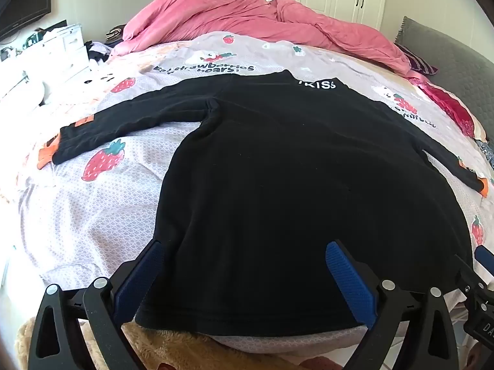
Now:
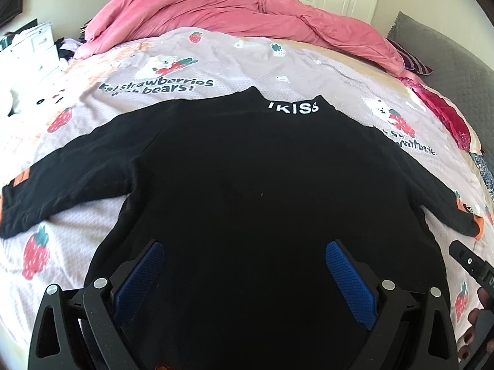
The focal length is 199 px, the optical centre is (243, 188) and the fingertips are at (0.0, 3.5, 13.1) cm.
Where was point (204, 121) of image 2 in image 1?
[254, 86]
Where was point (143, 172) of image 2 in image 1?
[219, 105]
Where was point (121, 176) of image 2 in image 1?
[200, 107]
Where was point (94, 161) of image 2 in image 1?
[170, 102]
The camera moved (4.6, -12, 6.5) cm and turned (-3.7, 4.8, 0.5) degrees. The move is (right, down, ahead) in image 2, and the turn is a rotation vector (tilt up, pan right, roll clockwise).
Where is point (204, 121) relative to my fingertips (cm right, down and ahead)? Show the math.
Same point in image 1: (254, 86)
Lens distortion: too large to triangulate
Depth: about 25.8 cm
Right of the camera: about -5.3 cm
Down from the camera: about -9.1 cm
From the fingertips = (right, down, depth) - fingertips = (-5.3, -9.1, 25.8) - (0.0, 3.5, 13.1) = (-5.3, -12.6, 12.7) cm
If I closed now, would that point be between the fingertips? no
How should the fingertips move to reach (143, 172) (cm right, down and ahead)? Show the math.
Same point in image 1: (219, 105)
Lens distortion: too large to triangulate
Depth: about 18.8 cm
Right of the camera: about -10.4 cm
Down from the camera: about -1.7 cm
From the fingertips = (right, down, depth) - fingertips = (-10.4, -1.7, 18.8) - (0.0, 3.5, 13.1) = (-10.4, -5.2, 5.7) cm
If I closed now, would that point be between the fingertips? no
